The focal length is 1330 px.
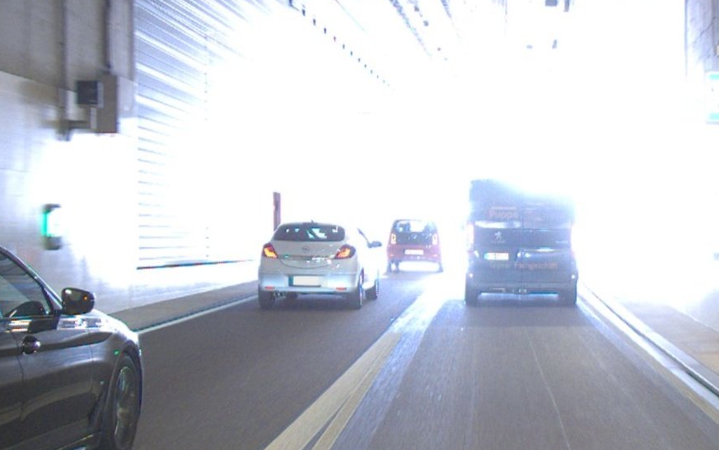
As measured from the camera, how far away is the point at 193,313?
68.4 ft

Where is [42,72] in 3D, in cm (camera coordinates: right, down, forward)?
(-400, -185, 1751)

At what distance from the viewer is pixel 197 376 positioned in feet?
42.5

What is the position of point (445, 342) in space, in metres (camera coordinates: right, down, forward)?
(1.04, 1.35, 16.13)

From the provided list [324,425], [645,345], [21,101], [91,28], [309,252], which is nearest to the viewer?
[324,425]

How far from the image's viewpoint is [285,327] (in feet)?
60.4

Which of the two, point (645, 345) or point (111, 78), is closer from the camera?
point (645, 345)

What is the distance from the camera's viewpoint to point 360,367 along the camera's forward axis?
13.6 metres

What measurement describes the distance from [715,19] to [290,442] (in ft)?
35.2

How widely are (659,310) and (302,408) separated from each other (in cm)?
1130

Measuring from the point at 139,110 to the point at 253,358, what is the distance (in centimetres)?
822

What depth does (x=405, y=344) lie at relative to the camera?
52.6 ft

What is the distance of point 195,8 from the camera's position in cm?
2333

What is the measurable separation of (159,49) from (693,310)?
32.1 ft

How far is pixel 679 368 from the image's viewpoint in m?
13.3

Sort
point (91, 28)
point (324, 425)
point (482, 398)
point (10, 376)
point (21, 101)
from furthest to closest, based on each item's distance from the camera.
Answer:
point (91, 28) → point (21, 101) → point (482, 398) → point (324, 425) → point (10, 376)

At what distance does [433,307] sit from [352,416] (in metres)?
12.2

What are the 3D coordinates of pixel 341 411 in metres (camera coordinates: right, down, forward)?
(-0.14, 1.40, 10.58)

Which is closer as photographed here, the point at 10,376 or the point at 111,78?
the point at 10,376

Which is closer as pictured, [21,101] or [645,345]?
[645,345]

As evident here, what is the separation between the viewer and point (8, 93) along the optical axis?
16.4 meters

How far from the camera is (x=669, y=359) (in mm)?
14094

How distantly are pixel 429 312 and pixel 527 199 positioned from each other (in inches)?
113
